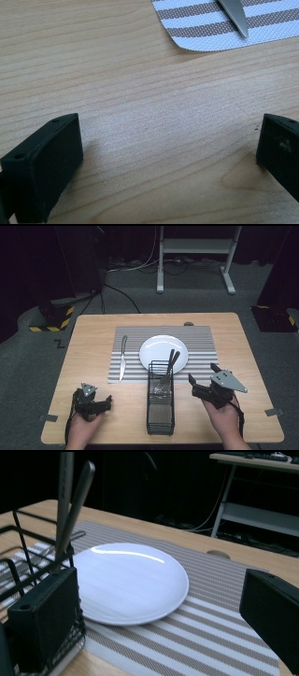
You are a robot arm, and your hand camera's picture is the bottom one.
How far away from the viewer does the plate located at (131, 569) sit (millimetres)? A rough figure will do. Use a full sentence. In this image, the depth of the plate located at (131, 569) is roughly 356mm.
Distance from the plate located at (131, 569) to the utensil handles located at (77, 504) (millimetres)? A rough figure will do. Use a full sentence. distance from the utensil handles located at (77, 504) to the plate located at (131, 569) is roughly 228mm
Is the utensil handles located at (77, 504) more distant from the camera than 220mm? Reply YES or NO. NO
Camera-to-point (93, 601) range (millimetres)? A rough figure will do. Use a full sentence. Point (93, 601) sits 283mm from the camera.
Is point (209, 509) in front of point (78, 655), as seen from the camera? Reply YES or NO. NO
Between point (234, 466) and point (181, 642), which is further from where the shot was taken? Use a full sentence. Seen from the camera, of point (181, 642) and point (234, 466) the further one is point (234, 466).
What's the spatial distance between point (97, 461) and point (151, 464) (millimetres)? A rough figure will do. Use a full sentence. The distance separating point (97, 461) and point (151, 464) is roughly 373mm.
